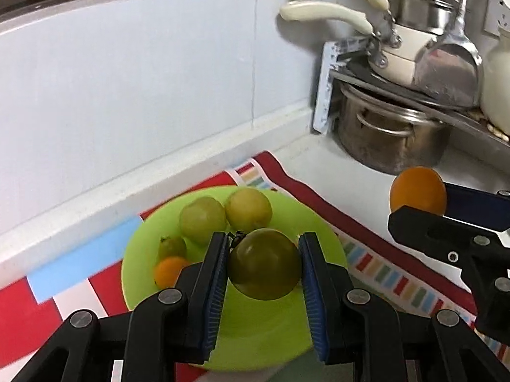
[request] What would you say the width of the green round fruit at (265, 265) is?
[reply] about 27 mm
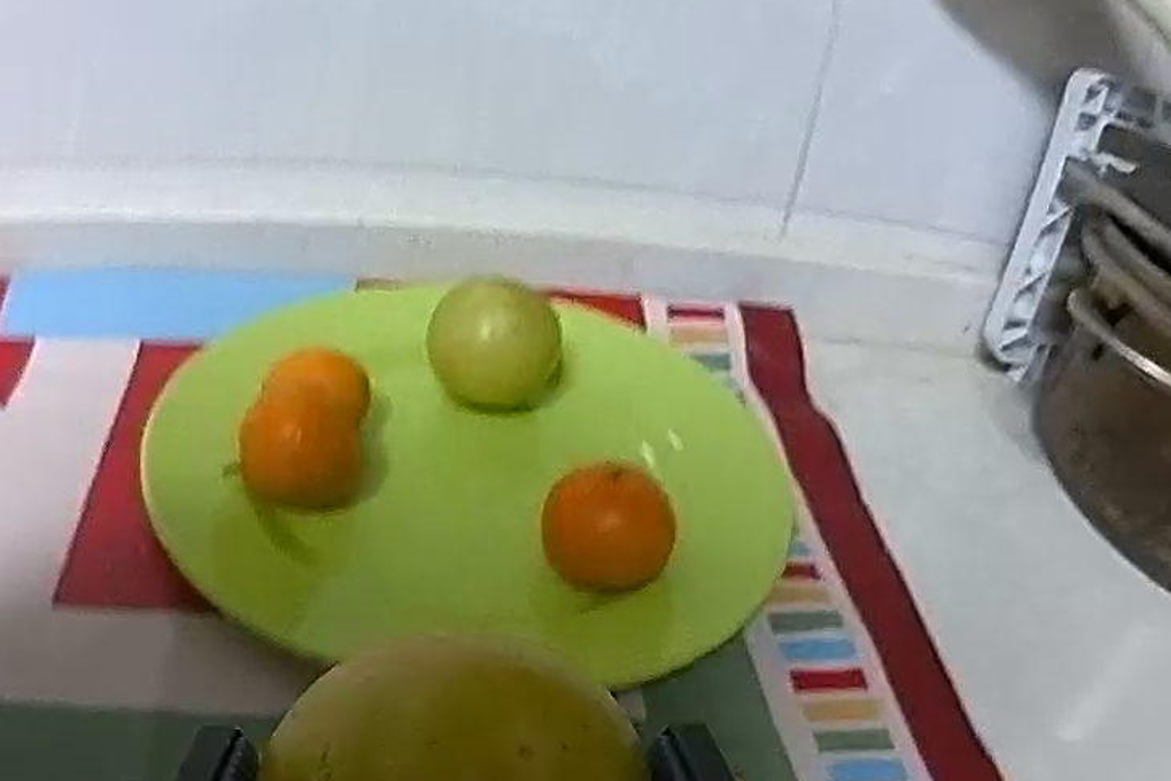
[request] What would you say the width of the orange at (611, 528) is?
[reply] about 40 mm
